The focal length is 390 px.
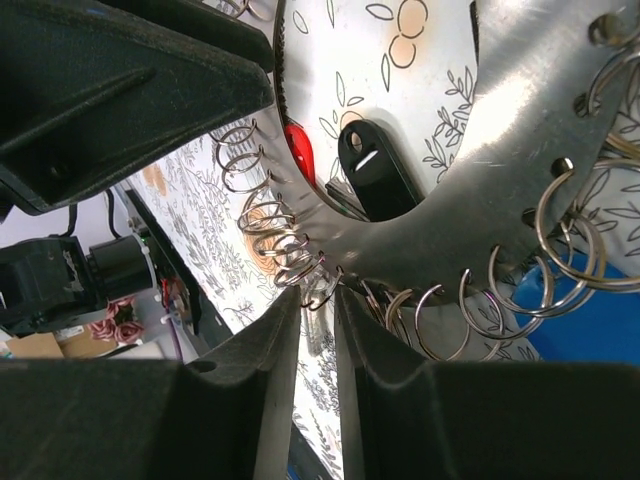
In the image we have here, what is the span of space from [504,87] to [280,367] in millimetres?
73

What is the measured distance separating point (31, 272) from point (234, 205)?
241 millimetres

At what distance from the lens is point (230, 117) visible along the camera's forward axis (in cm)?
12.5

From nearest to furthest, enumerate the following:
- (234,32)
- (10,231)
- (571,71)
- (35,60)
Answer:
1. (571,71)
2. (35,60)
3. (234,32)
4. (10,231)

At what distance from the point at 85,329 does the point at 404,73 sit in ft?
3.018

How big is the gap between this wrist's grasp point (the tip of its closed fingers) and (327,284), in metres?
0.014

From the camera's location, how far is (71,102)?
0.114 m

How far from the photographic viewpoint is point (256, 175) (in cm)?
18.9

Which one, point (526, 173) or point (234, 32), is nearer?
point (526, 173)

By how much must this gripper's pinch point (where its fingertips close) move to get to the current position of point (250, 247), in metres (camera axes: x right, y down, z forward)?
(-0.038, -0.017, 0.071)

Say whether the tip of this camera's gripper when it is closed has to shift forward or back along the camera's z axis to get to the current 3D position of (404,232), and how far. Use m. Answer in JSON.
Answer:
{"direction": "back", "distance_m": 0.033}

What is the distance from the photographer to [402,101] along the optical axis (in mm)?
106

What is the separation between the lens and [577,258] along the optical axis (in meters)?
0.080

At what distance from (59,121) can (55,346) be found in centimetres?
90.7

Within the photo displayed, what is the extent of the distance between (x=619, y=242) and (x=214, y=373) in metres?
0.080

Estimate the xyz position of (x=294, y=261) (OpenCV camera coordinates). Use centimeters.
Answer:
(-1.2, 0.8, 18.1)

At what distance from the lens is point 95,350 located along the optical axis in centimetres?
82.8

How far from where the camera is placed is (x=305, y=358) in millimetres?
205

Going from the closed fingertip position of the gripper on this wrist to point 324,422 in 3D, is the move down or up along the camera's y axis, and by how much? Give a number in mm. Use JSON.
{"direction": "down", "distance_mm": 77}

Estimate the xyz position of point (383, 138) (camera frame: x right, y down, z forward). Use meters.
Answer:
(0.018, -0.030, 0.112)

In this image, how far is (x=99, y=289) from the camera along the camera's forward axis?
0.379 metres

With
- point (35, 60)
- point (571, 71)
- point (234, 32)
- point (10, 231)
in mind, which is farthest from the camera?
point (10, 231)

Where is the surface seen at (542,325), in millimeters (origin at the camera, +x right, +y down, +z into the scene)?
(52, 19, 91)

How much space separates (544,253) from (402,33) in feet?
0.210

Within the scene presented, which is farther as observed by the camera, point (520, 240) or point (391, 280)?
point (391, 280)

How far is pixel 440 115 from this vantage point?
0.321 feet

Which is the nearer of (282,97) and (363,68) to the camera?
(363,68)
